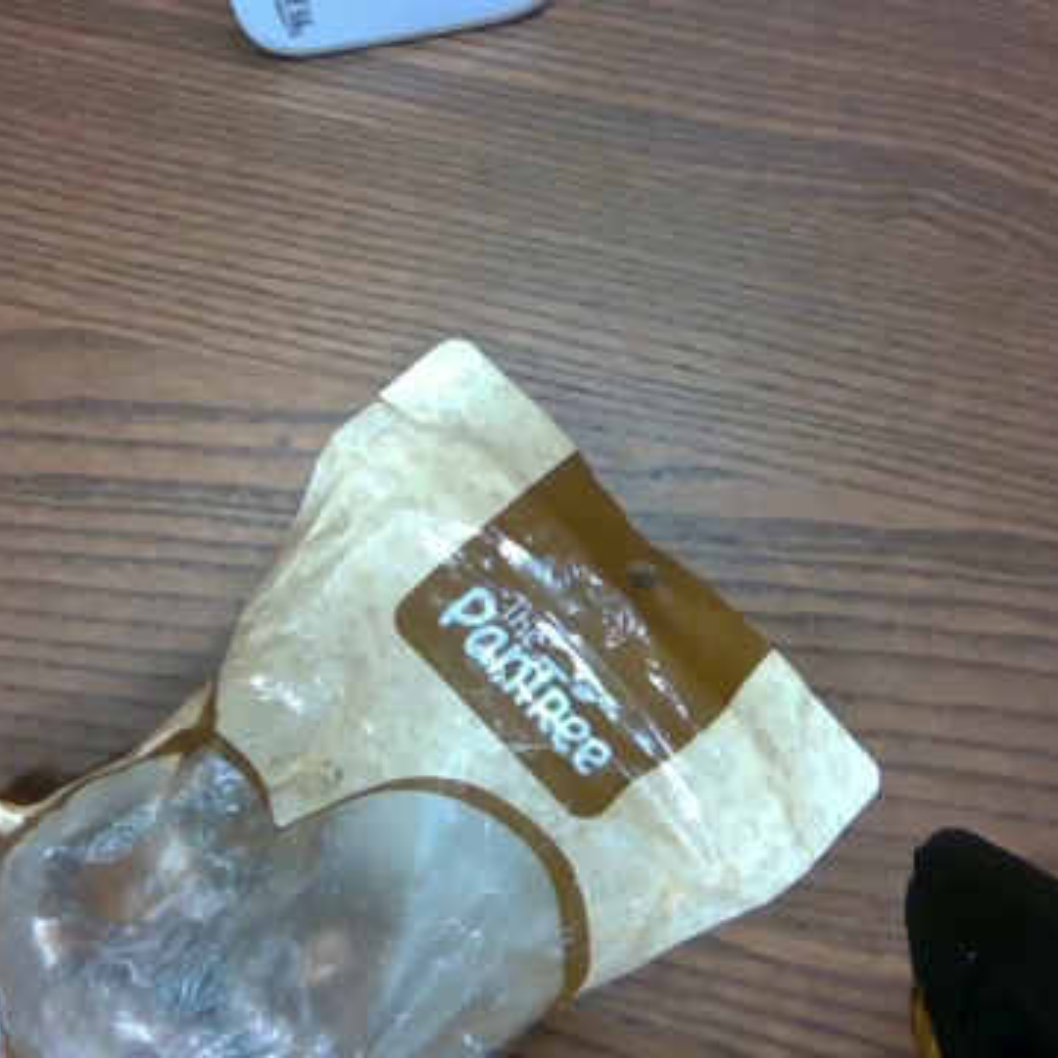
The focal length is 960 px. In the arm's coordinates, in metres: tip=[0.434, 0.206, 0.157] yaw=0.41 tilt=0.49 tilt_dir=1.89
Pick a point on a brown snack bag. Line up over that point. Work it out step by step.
Brown snack bag: pixel (504, 768)
Spot straight below the gripper: (429, 705)
Offset right in the image ≈ 0.018 m
Offset up in the image ≈ -0.016 m
Image right, in the arm's axes = (cos(yaw), sin(yaw)) = (cos(0.41), sin(0.41)) = (0.917, 0.399)
Image up, in the arm's axes = (-sin(yaw), cos(yaw)) = (-0.399, 0.917)
Move = offset right × image right + offset up × image up = 0.018 × (0.917, 0.399) + (-0.016) × (-0.399, 0.917) = (0.023, -0.007) m
Target = tip + move = (0.434, 0.206) + (0.023, -0.007) = (0.457, 0.199) m
Distance to move = √(0.023² + (-0.007)²) = 0.024 m
Lined up to begin with (within 0.02 m)? 0.024 ≥ 0.02, so no
